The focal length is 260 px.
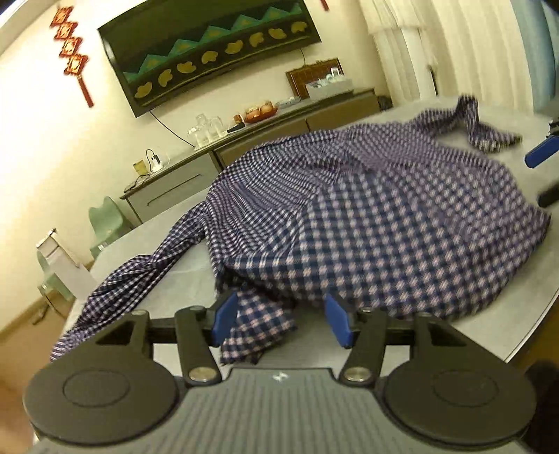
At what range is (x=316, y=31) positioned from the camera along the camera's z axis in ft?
4.512

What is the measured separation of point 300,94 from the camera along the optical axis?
1611mm

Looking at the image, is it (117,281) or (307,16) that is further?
(307,16)

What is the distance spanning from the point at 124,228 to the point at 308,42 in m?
1.829

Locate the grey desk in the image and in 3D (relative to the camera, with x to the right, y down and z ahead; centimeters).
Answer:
[187, 276], at (-13.6, 5.5, 34.8)

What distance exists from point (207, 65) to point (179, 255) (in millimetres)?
1492

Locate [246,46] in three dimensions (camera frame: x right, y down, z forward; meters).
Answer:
(-0.239, -1.226, 1.334)

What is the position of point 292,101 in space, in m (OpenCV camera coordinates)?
(0.059, -0.911, 1.586)

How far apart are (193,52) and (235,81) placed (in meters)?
0.363

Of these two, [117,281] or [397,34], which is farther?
[397,34]

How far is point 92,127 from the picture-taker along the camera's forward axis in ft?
4.397

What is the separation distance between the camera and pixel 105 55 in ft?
3.673

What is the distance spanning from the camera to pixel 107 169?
4.981ft

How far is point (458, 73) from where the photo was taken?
1138 millimetres

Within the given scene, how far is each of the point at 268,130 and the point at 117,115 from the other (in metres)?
1.074

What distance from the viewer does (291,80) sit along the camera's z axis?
1.561 m

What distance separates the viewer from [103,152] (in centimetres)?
145.2
